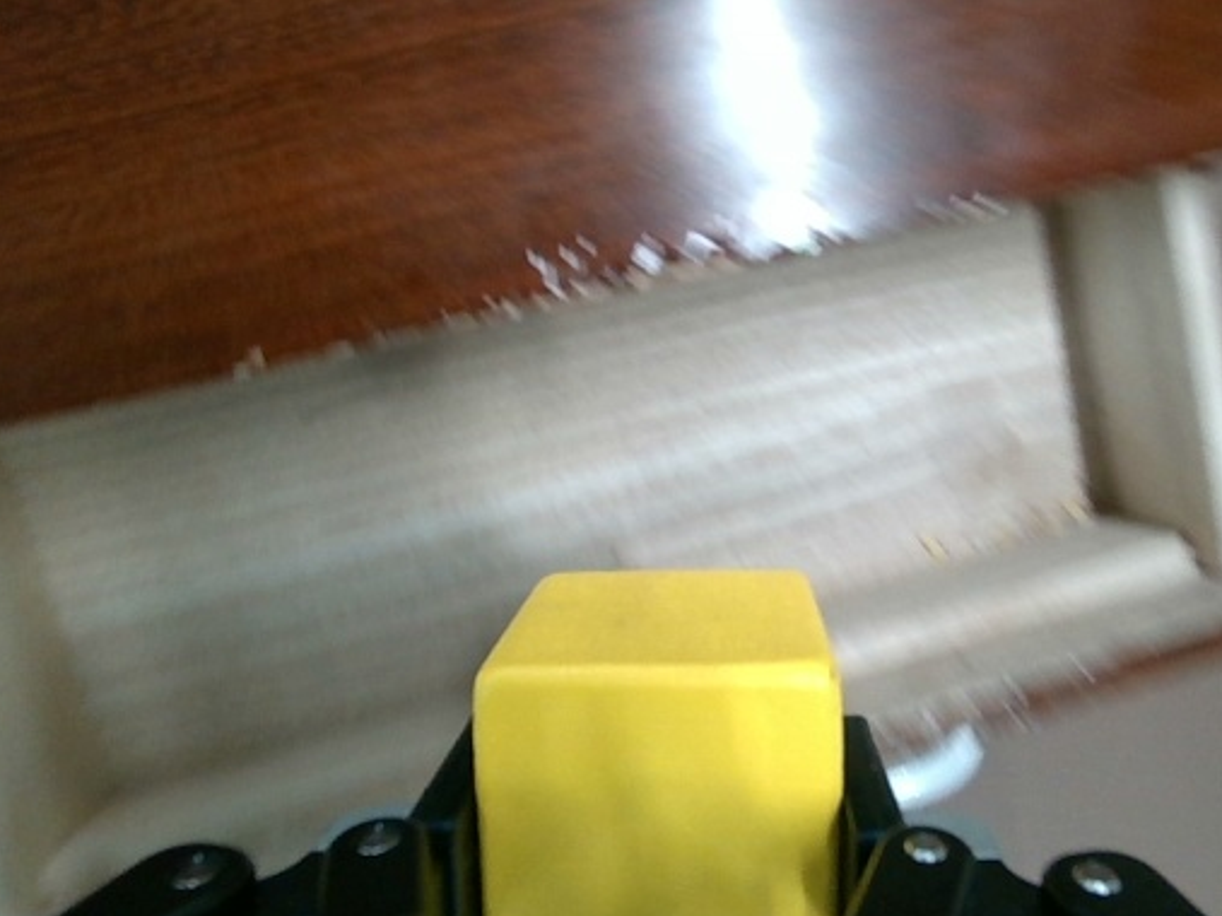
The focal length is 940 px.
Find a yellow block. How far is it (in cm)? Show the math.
Position in the image: (661, 753)
Edges: (478, 785), (839, 785)
Span in the image = 839 − 478 = 361 px
Actual span ≈ 4.9 cm
Distance = focal length × actual span ÷ span in the image = 940 × 4.9 ÷ 361 = 12.8 cm
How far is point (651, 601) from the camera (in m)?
0.15
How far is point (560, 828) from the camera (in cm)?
12.7
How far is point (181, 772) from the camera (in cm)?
24.7
